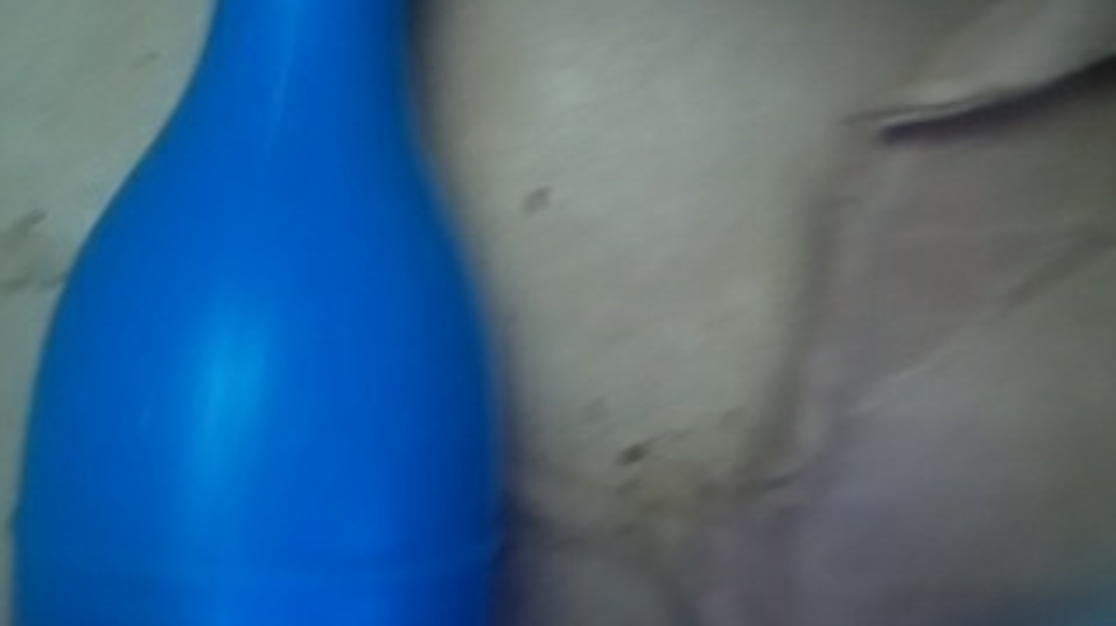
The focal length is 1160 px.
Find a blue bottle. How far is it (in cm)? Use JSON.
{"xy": [260, 505], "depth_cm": 7.7}
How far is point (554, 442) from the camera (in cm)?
9.5
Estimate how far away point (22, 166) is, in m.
0.101
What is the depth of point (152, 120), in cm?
10.1
